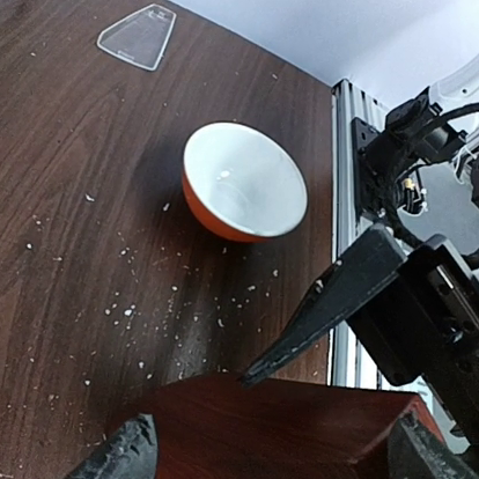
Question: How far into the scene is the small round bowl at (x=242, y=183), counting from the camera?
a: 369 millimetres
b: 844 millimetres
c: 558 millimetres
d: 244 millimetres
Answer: a

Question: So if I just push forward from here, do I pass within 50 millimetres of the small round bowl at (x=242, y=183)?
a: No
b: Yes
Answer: b

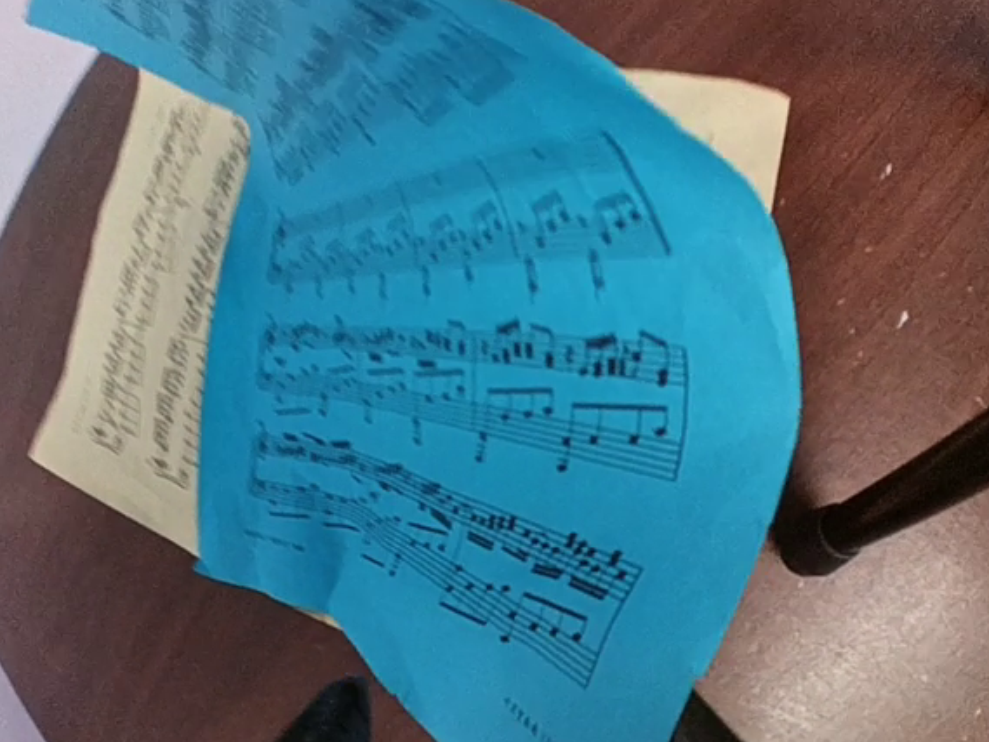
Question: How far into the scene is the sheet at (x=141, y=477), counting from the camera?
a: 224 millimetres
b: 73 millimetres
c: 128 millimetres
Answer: a

